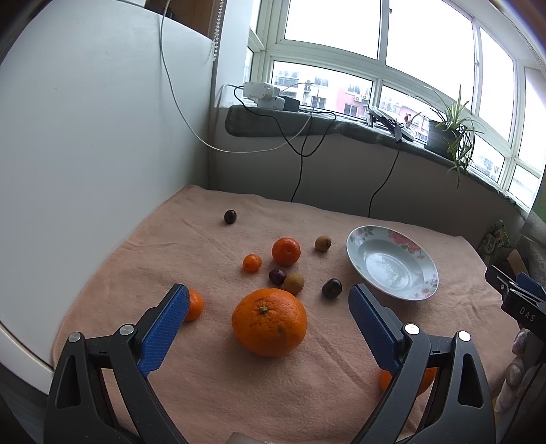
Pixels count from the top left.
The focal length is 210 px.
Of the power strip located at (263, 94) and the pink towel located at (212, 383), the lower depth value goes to the pink towel.
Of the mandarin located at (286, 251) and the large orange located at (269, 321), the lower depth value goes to the large orange.
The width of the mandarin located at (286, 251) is 4 centimeters.
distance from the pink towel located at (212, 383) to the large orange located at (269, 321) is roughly 8 centimeters
